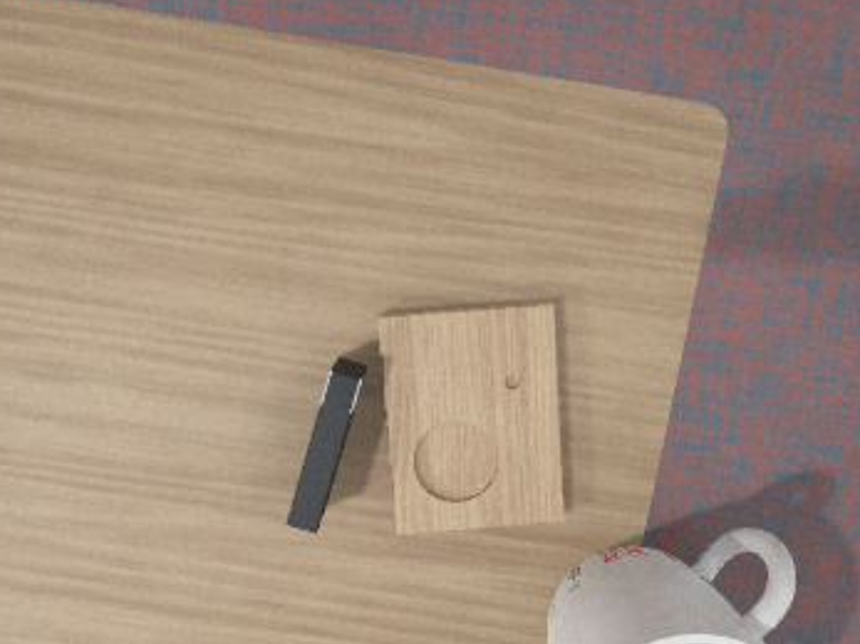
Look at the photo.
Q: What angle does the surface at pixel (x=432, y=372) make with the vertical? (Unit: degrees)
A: 90
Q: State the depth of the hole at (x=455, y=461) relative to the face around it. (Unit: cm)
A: 0.5
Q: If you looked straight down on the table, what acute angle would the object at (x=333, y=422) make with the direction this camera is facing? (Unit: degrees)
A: 15
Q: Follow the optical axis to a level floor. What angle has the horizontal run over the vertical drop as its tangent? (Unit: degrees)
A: 6
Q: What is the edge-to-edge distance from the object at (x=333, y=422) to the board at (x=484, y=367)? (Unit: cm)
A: 0.7
